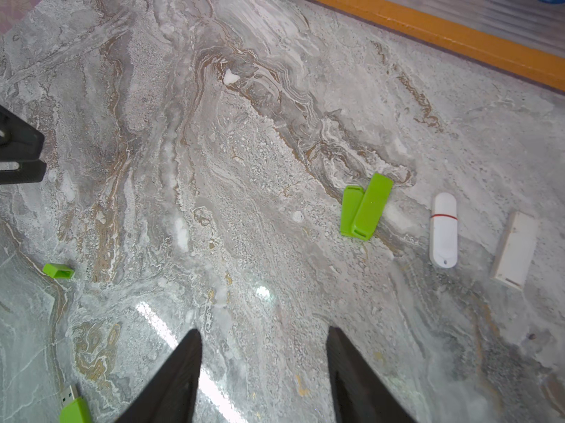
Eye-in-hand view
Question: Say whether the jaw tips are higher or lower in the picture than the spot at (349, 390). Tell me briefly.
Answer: The jaw tips are higher in the picture.

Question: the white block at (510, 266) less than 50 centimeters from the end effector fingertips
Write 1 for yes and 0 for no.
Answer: 1

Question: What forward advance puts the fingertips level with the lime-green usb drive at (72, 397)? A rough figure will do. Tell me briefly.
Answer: The lime-green usb drive at (72, 397) is 5 centimeters ahead.

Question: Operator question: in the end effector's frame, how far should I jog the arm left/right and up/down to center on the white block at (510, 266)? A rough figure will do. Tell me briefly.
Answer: It's 18 centimeters right and 3 centimeters down.

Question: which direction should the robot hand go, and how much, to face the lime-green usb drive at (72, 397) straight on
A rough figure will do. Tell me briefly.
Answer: It needs 16 centimeters left and 14 centimeters down.

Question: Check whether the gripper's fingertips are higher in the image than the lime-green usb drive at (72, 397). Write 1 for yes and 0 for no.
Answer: 1.

